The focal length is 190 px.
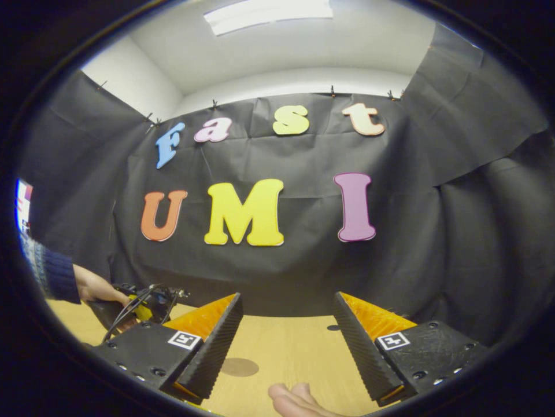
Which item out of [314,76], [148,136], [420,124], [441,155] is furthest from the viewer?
[314,76]

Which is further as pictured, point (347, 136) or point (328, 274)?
point (347, 136)

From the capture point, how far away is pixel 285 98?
3.208 ft

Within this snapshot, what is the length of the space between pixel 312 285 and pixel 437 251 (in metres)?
0.534

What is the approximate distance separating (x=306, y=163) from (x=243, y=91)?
4.422 ft

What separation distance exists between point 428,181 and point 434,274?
1.434 feet

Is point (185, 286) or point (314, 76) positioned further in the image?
point (314, 76)

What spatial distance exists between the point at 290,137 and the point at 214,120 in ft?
1.830

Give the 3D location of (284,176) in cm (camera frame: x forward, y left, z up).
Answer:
(80.0, -3.0, 15.6)

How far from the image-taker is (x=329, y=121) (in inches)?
33.64

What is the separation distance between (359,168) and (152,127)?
1.537m

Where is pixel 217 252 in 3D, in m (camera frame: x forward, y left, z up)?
(0.739, 0.257, -0.207)

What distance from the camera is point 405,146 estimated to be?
2.131ft

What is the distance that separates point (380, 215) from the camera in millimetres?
636

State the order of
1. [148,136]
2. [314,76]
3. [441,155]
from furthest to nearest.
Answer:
[314,76] > [148,136] > [441,155]

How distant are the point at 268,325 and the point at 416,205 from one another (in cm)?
78.4

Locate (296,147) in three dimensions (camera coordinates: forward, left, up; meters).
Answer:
(0.850, -0.090, 0.336)

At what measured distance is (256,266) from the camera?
690 millimetres

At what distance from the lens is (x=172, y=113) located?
1.608 meters

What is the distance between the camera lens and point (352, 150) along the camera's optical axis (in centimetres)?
74.8

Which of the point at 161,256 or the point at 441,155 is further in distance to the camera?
the point at 161,256

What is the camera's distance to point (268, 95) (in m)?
1.053

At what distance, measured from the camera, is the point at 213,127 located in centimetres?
100.8
